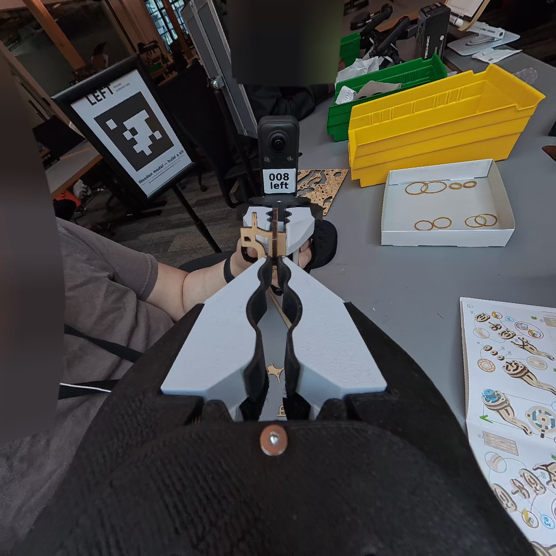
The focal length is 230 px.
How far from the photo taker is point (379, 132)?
1.962 feet

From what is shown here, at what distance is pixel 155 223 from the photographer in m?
2.410

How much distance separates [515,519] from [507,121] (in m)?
0.540

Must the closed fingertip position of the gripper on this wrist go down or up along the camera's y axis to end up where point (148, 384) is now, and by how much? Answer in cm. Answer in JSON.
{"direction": "down", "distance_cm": 4.3}

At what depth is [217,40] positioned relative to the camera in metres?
0.563

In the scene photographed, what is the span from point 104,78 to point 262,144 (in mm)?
651

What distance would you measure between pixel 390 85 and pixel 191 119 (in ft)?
2.996

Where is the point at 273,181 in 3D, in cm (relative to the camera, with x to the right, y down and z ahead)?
(-0.5, -11.7, 28.2)

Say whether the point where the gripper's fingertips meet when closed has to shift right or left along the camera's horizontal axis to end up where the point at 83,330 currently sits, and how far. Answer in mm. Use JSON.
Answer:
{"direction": "left", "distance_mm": 241}

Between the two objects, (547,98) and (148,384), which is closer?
(148,384)

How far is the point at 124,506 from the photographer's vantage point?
4.1 centimetres

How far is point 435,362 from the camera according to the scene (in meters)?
0.281

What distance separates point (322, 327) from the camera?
84mm

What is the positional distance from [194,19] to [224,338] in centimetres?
85.7

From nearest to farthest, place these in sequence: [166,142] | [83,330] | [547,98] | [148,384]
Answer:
1. [148,384]
2. [83,330]
3. [547,98]
4. [166,142]

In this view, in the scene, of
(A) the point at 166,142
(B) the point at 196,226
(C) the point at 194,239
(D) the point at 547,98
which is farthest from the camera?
(C) the point at 194,239

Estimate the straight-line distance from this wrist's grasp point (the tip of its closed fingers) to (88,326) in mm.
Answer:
287

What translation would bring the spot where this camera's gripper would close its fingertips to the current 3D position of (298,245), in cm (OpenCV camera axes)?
(1.8, -1.2, 2.6)

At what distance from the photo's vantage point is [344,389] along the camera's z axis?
6.4 cm

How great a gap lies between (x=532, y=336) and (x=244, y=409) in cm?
34.5

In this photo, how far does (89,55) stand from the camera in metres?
4.159

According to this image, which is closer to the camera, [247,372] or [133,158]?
[247,372]

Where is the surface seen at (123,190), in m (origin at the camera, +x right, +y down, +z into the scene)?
(-1.671, -0.944, 2.523)

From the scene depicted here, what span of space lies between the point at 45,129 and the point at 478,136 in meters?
3.673

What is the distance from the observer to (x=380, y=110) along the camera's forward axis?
1.860 feet

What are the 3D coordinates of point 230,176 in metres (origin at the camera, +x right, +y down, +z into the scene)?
(-0.232, -0.500, 1.148)

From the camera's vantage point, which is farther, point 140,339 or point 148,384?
point 140,339
